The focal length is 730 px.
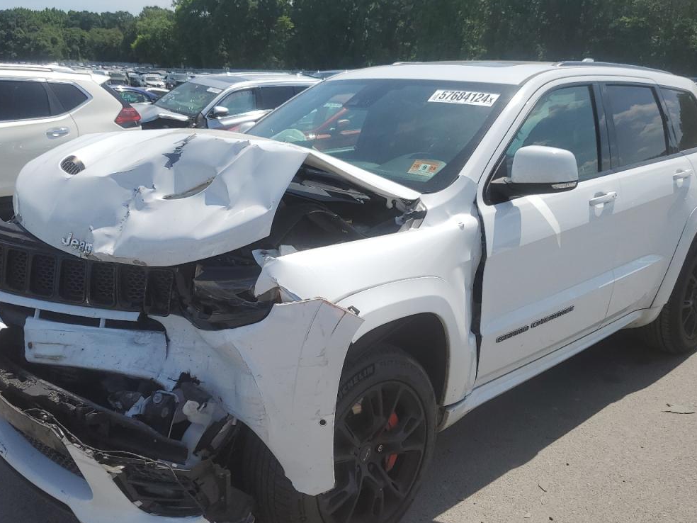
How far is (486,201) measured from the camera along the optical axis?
3199 mm

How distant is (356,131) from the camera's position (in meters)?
3.77

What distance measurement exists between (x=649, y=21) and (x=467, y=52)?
19.8 meters

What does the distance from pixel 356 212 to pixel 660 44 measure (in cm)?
5058

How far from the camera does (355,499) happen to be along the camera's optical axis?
9.11 feet

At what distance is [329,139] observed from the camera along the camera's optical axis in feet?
12.5

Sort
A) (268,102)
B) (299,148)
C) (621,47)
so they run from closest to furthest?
1. (299,148)
2. (268,102)
3. (621,47)

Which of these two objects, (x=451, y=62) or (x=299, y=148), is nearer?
(x=299, y=148)

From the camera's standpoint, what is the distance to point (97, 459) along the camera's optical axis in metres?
2.25

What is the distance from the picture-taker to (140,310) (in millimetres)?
2594

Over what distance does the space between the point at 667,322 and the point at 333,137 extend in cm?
267

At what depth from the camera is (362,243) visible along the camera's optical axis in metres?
2.72

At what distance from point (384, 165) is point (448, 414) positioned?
1192mm

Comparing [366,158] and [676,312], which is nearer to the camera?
[366,158]

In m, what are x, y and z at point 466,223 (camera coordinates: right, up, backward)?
(0.50, 0.16, -3.07)

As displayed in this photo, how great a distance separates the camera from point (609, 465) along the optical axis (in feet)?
12.1

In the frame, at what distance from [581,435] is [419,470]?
4.53 feet

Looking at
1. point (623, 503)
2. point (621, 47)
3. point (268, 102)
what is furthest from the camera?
point (621, 47)

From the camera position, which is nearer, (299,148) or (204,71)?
(299,148)

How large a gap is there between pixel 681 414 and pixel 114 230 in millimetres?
3437

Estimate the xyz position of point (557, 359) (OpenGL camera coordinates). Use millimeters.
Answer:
(1095, -515, -3793)

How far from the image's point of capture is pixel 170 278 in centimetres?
257

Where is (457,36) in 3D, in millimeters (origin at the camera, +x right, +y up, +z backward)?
(10137, 20951, -68100)
